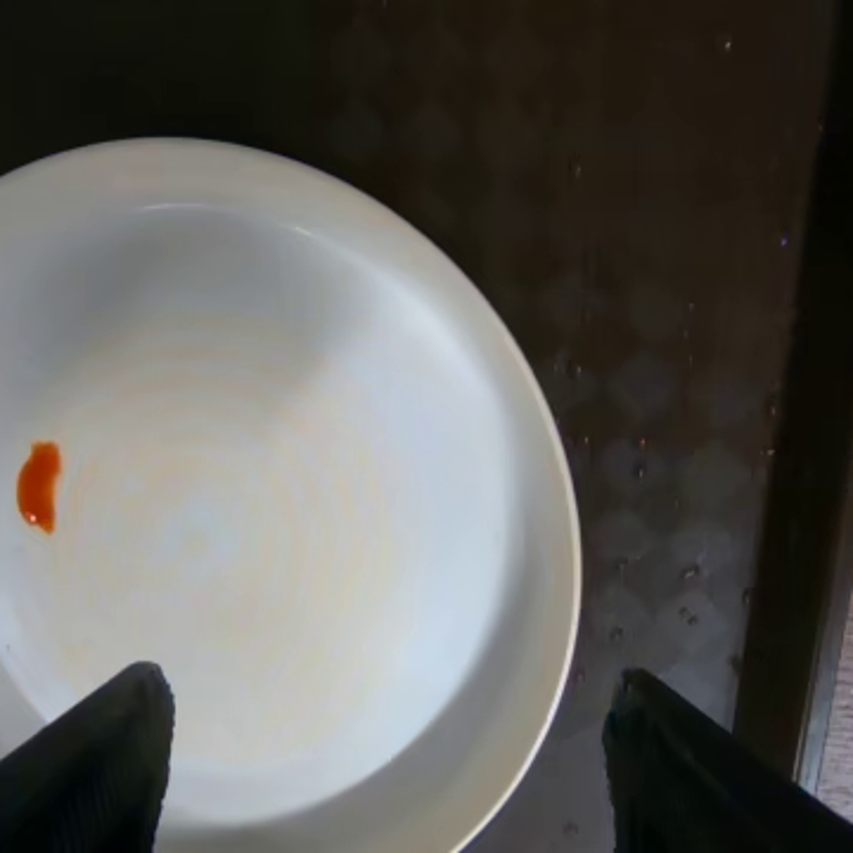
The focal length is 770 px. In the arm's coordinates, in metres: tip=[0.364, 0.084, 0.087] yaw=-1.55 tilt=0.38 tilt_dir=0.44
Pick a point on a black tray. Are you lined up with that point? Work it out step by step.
Black tray: at (645, 155)
Going straight down, the gripper lands at: (446, 537)
Offset right in the image ≈ 0.043 m
Offset up in the image ≈ 0.088 m
Image right, in the arm's axes = (cos(yaw), sin(yaw)) = (cos(-1.55), sin(-1.55)) = (0.021, -1.000)
Image up, in the arm's axes = (-sin(yaw), cos(yaw)) = (1.000, 0.021)
Move = offset right × image right + offset up × image up = 0.043 × (0.021, -1.000) + 0.088 × (1.000, 0.021) = (0.089, -0.041) m
New position = tip + move = (0.364, 0.084) + (0.089, -0.041) = (0.453, 0.043) m
Distance to move = √(0.089² + (-0.041)²) = 0.098 m
Lined up (within 0.02 m)? 0.098 ≥ 0.02, so no
